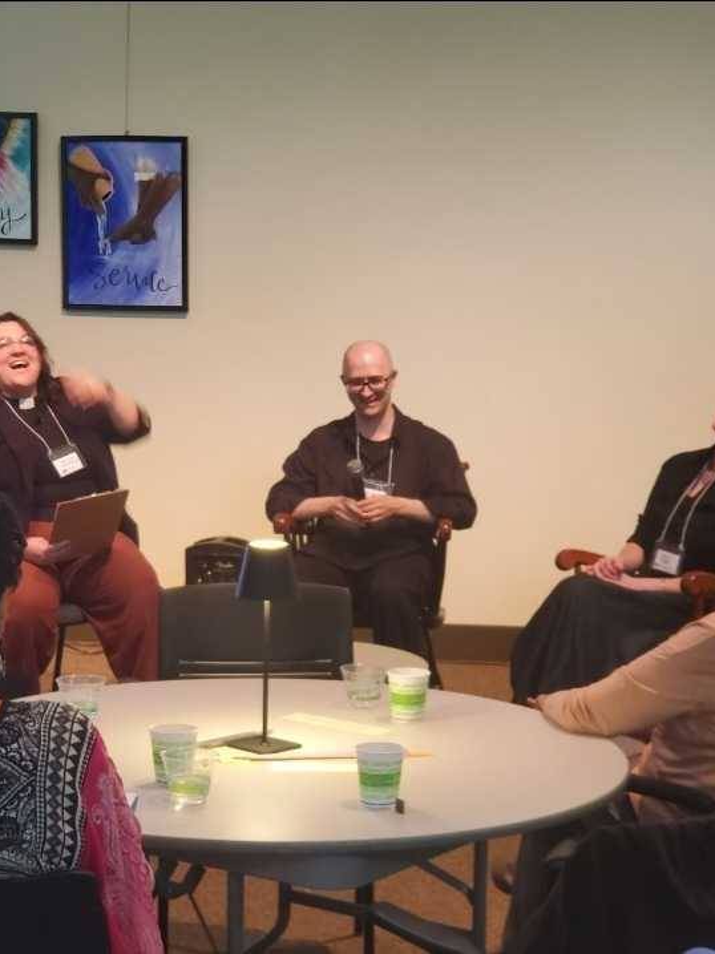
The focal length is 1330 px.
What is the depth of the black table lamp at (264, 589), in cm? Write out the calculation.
Edge pixels: (260, 537), (264, 754)
Actual span: about 38.2 cm
Span in the image = sqrt((264 - 260)^2 + (754 - 537)^2) = 217 px
Depth = focal length * actual span / span in the image = 1330 * 38.2 / 217 = 234.1 cm
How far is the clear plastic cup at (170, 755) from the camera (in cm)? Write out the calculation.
Edge pixels: (165, 724), (165, 785)
Actual span: about 9.5 cm
Span in the image = 785 - 724 = 61 px
Depth = focal length * actual span / span in the image = 1330 * 9.5 / 61 = 207.1 cm
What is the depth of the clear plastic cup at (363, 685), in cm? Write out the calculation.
Edge pixels: (362, 663), (362, 708)
Actual span: about 9.0 cm
Span in the image = 708 - 663 = 45 px
Depth = focal length * actual span / span in the image = 1330 * 9.0 / 45 = 266.0 cm
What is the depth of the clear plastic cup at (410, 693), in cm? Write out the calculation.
Edge pixels: (408, 667), (408, 720)
Actual span: about 10.5 cm
Span in the image = 720 - 667 = 53 px
Depth = focal length * actual span / span in the image = 1330 * 10.5 / 53 = 263.5 cm
